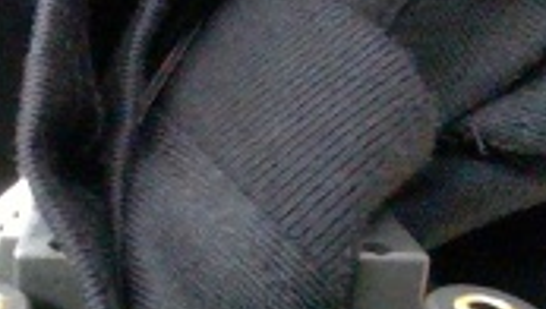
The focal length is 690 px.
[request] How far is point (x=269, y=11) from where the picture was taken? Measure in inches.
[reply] 3.4 in.
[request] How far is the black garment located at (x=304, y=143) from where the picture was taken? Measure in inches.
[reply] 3.2 in.
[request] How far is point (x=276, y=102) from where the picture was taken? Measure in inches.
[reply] 3.3 in.
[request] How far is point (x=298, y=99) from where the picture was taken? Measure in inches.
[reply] 3.2 in.
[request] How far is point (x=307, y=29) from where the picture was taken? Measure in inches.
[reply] 3.4 in.
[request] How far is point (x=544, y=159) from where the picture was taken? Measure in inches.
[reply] 4.2 in.
